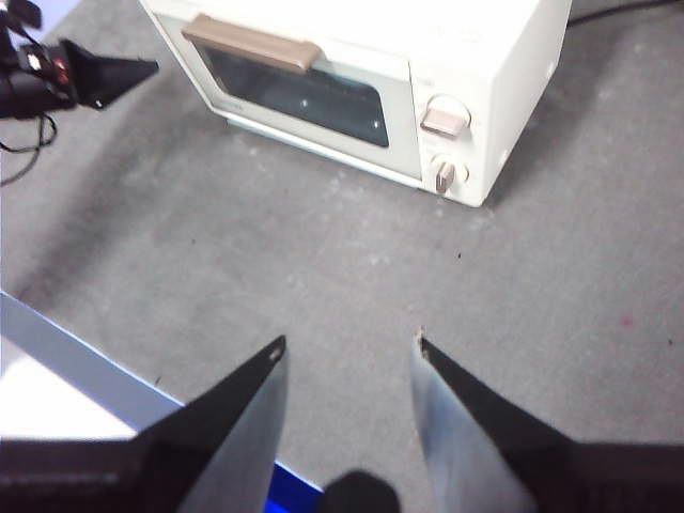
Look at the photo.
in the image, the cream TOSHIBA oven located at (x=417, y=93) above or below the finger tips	Above
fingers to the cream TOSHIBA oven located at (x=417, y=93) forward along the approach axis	28.4 cm
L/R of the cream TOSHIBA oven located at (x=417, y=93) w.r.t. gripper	Right
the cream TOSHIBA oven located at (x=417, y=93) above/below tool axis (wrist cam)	Up: 5.3 cm
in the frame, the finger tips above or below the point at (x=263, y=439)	Above
